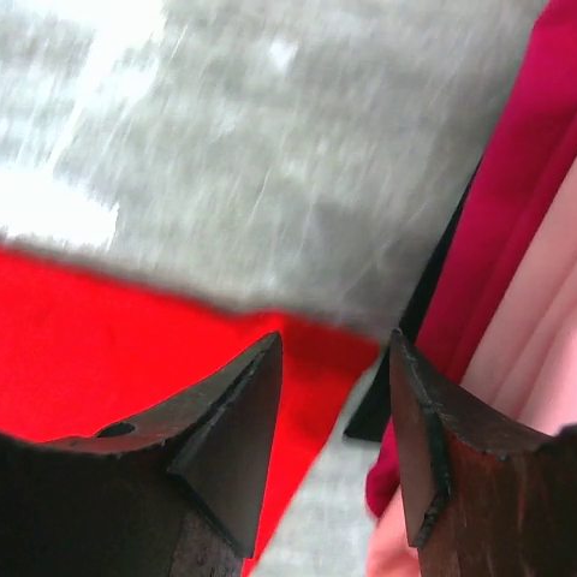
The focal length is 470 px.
How far off is the red cloth @ (67, 351) from the hand's fingertips?
A: 16.9 cm B: 8.8 cm
=> B
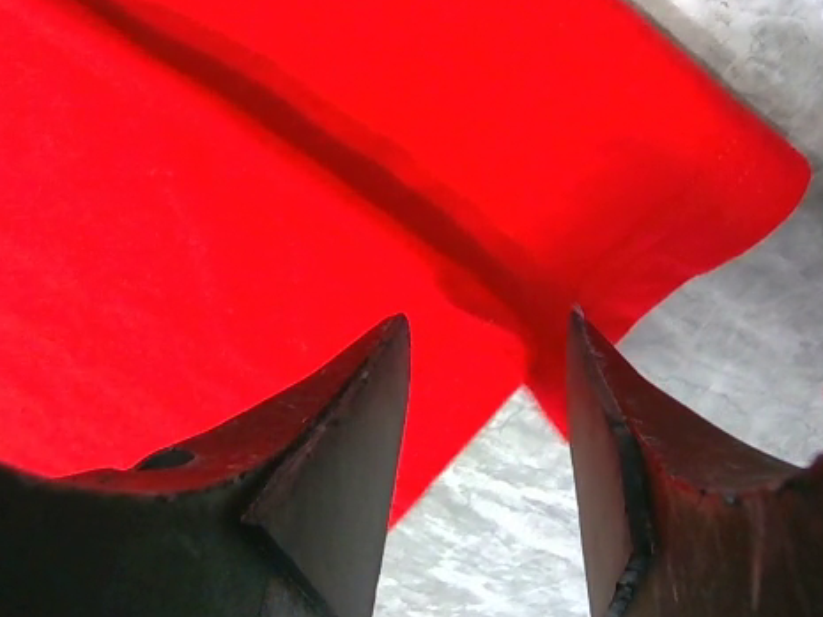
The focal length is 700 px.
How far off is the red cloth @ (276, 91) from the hand's fingertips?
A: 8.0 cm B: 3.7 cm C: 5.5 cm
=> A
